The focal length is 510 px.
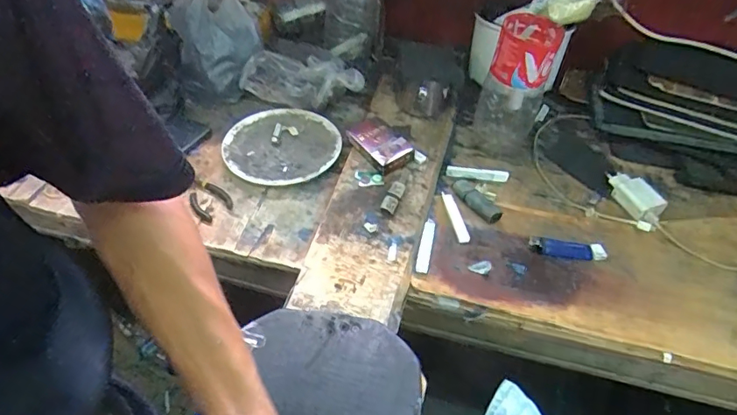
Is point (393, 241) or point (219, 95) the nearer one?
point (393, 241)

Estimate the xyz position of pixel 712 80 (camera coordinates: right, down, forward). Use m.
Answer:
(0.555, -0.205, 0.830)

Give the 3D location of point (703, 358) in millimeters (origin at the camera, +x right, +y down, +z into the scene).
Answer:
(373, 168, 573)

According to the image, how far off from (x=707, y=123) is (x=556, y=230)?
0.314 metres

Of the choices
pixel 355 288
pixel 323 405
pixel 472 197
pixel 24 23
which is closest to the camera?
pixel 24 23

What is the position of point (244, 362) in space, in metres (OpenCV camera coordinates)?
(-0.097, 0.121, 0.402)

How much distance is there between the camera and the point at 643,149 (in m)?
0.794

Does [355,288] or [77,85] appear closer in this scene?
[77,85]

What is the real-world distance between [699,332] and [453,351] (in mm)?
611

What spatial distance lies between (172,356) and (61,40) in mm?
249

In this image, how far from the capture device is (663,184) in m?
0.787

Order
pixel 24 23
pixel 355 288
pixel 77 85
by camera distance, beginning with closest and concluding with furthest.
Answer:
pixel 24 23, pixel 77 85, pixel 355 288

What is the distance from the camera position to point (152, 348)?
19.32 inches

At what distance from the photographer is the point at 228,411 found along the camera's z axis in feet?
1.299

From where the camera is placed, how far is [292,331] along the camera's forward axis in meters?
0.537

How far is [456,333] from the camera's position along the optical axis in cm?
66.1

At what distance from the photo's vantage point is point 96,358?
37.9 cm

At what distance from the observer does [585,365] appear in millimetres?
645

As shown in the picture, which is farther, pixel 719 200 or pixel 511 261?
pixel 719 200

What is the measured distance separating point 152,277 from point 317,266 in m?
0.238

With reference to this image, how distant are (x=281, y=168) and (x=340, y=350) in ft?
1.010

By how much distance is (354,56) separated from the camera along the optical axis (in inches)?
36.57

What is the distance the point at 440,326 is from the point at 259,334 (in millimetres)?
244
